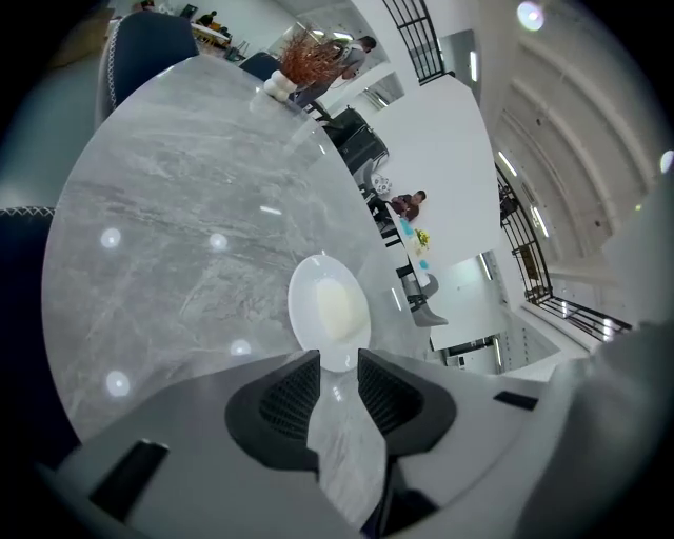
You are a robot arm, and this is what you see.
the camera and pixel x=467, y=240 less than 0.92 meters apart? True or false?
False.
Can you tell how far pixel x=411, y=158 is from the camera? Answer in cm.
249.8 centimeters, roughly.
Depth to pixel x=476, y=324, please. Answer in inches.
I'd say 144.6 inches.
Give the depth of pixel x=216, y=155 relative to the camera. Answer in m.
Roughly 0.138 meters from the viewpoint.
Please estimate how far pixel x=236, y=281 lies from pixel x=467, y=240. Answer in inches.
They're about 122.6 inches apart.
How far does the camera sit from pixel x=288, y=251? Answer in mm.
Approximately 184 millimeters.
